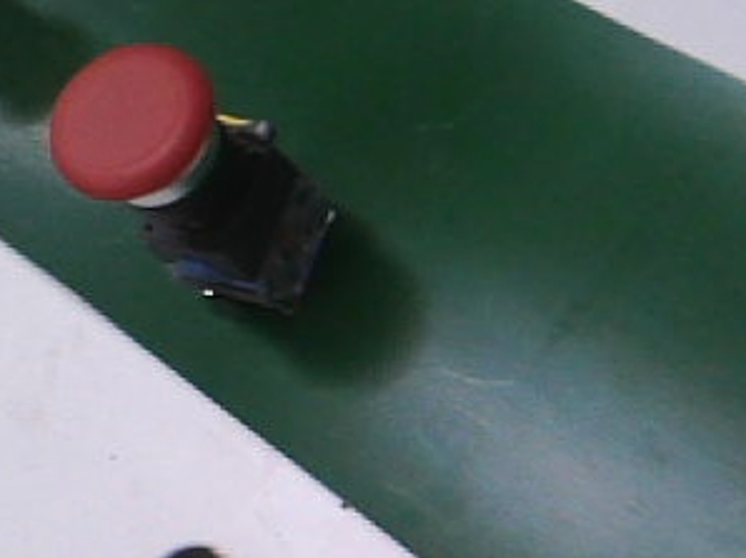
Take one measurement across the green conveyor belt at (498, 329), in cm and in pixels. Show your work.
Actual span ≈ 14.6 cm
Edges: (397, 537), (640, 37)
Apparent span = √((640 − 397)² + (537 − 37)²) = 556 px
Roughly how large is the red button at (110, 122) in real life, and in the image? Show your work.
Actual span ≈ 3.6 cm
Edges: (53, 122), (214, 122)
Apparent span = 214 − 53 = 161 px
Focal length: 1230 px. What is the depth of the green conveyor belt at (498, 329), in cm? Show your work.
Depth = focal length × actual span ÷ apparent span = 1230 × 14.6 ÷ 556 = 32.3 cm
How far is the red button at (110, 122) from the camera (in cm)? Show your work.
Depth = focal length × actual span ÷ apparent span = 1230 × 3.6 ÷ 161 = 27.5 cm
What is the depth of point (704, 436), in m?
0.29
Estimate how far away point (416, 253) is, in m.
0.33
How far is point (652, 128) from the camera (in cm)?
32.3
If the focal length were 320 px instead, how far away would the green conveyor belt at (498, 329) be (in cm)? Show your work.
Depth = focal length × actual span ÷ apparent span = 320 × 14.6 ÷ 556 = 8.4 cm
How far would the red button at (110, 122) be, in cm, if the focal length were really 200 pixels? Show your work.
Depth = focal length × actual span ÷ apparent span = 200 × 3.6 ÷ 161 = 4.5 cm
